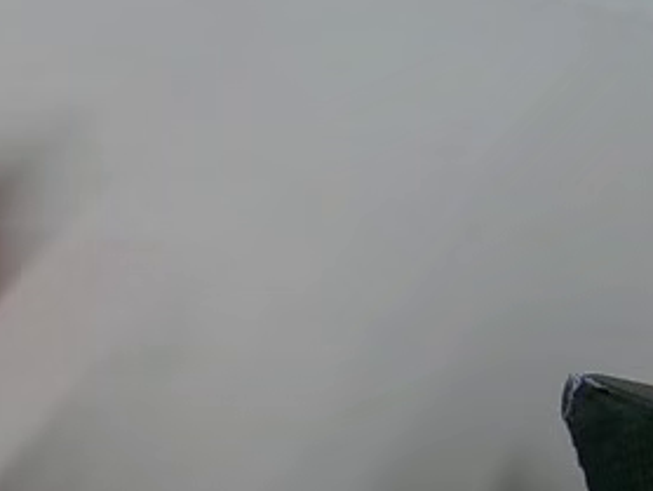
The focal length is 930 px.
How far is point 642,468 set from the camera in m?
0.093

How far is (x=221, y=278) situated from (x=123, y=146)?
0.038 meters

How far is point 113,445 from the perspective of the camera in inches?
4.95

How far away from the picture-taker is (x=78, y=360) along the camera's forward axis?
0.443 ft

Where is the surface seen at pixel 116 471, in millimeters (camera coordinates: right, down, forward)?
(-29, 31, 122)

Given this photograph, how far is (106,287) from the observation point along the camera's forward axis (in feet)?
0.480

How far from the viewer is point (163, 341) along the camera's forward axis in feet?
0.459

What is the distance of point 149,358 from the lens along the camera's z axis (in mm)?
137

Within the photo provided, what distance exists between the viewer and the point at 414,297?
0.153 metres

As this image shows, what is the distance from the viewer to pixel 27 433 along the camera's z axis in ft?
0.409

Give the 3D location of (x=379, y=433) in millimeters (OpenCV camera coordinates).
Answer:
(7, 27, 133)

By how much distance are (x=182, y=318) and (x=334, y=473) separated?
35mm

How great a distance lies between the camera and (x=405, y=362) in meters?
0.142

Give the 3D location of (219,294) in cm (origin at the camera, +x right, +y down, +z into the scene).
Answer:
(-1.7, 0.8, 14.8)
